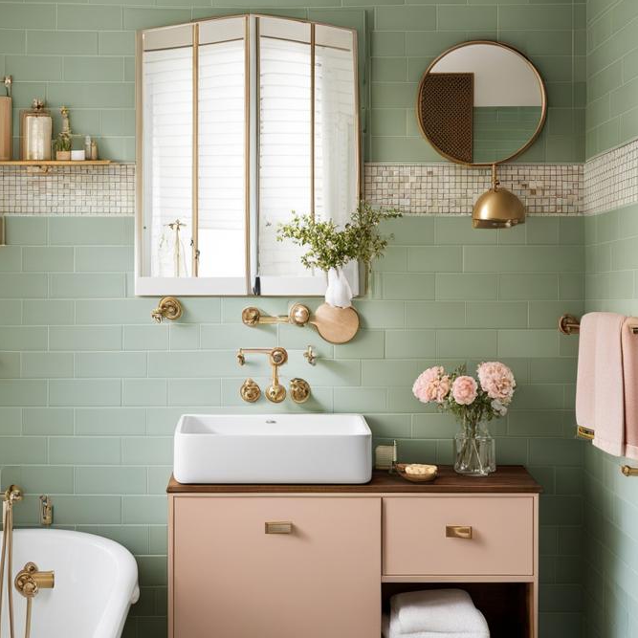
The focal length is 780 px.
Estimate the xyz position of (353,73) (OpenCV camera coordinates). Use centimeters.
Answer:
(12, -89, 282)

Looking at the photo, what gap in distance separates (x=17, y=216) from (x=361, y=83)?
134 cm

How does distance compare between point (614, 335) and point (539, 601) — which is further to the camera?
point (539, 601)

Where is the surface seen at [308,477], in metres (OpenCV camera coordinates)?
(-0.04, 0.50, 2.48)

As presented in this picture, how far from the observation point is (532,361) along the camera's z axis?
2.91 m

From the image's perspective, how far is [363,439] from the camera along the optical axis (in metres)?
2.50

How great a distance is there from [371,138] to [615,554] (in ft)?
5.43

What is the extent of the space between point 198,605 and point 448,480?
904 millimetres

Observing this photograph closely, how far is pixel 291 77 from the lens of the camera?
2.80 meters

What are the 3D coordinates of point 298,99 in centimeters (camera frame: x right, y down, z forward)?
(-7, -79, 281)

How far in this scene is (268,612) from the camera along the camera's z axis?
8.05ft

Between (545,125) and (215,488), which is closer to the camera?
(215,488)

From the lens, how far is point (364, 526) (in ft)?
8.14

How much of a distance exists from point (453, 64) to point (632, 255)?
3.01 ft

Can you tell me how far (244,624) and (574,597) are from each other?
1.27 meters

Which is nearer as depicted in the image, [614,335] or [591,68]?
[614,335]

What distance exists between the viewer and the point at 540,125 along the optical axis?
2.86 metres

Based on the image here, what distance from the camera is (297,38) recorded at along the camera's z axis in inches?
110

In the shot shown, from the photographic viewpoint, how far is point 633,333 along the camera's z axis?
237 cm

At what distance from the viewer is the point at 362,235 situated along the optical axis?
2.75 meters

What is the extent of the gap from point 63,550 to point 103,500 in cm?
27
